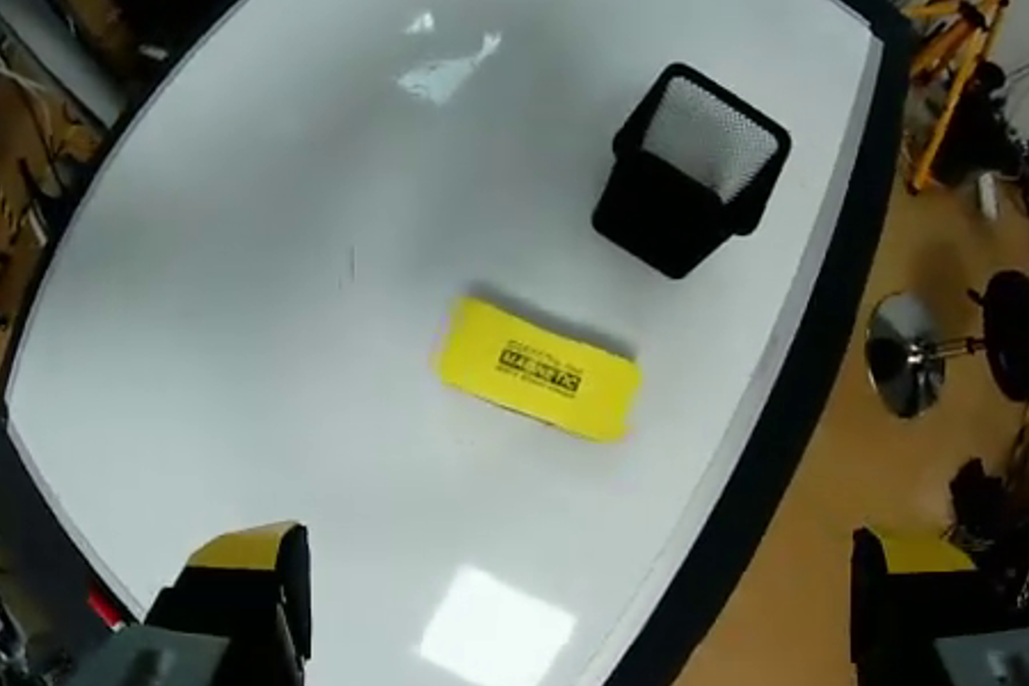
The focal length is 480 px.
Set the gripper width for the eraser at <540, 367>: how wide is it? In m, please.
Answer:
That'd be about 0.047 metres.
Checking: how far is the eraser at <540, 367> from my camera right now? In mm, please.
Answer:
Estimated at 261 millimetres.
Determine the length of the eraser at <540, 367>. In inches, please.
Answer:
Probably 4.4 inches.
